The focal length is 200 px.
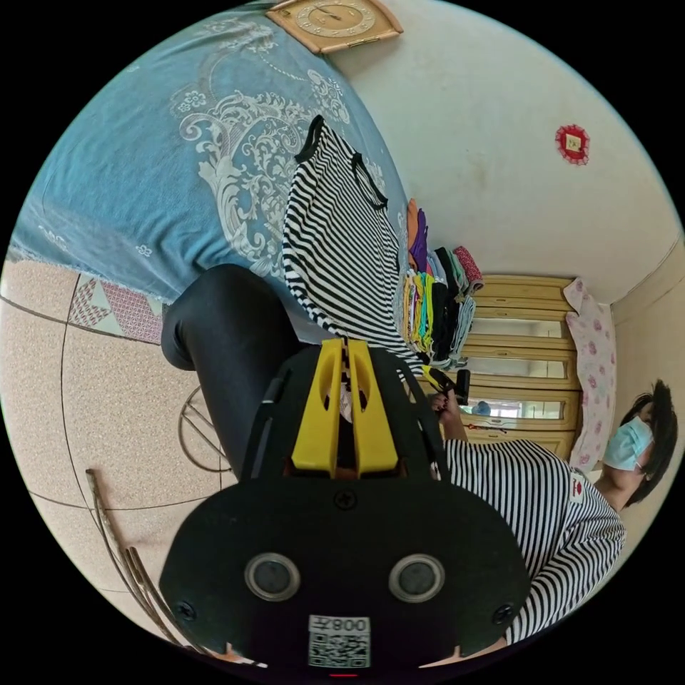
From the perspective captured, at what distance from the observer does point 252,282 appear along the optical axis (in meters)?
0.32

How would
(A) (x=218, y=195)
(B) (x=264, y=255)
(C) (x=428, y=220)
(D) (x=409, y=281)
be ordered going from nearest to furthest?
(A) (x=218, y=195) < (B) (x=264, y=255) < (D) (x=409, y=281) < (C) (x=428, y=220)

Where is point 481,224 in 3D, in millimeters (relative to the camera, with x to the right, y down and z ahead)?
(1416, -1286, 1558)

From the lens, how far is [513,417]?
199.0cm

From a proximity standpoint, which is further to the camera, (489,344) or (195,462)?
(489,344)

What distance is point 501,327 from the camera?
7.230 feet

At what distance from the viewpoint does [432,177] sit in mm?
1202

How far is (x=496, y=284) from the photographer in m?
2.28

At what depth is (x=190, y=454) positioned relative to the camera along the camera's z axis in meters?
0.85

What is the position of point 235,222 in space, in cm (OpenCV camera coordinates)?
(-19.3, -22.2, 28.3)

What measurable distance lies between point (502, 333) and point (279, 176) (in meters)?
2.92

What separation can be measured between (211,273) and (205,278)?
14mm

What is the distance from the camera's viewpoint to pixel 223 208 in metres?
0.26

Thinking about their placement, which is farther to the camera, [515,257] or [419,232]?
[515,257]

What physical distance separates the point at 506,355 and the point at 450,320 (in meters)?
1.26

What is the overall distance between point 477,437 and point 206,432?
2910 millimetres

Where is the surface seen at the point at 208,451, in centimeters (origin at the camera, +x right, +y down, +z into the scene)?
(-82.8, 62.4, 95.5)

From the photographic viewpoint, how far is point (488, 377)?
223.1 cm

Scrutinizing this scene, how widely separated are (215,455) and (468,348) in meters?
2.92

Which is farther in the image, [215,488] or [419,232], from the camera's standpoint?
[419,232]

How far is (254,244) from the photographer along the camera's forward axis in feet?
1.08

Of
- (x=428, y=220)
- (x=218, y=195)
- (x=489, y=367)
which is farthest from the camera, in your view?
(x=489, y=367)

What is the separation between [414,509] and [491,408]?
2.96 m
